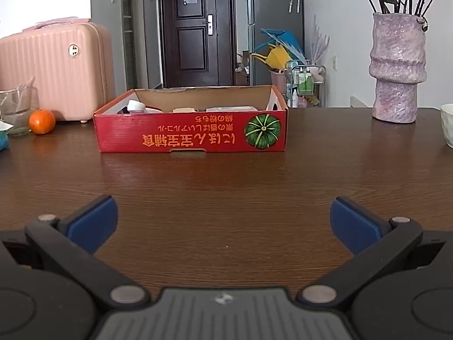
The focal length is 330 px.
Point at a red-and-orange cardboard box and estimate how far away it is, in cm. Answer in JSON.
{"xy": [203, 130], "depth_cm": 53.1}
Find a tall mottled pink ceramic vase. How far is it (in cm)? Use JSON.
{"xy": [398, 55], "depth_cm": 61.1}
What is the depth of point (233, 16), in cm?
478.7
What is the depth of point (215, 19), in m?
4.818
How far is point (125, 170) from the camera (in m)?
0.487
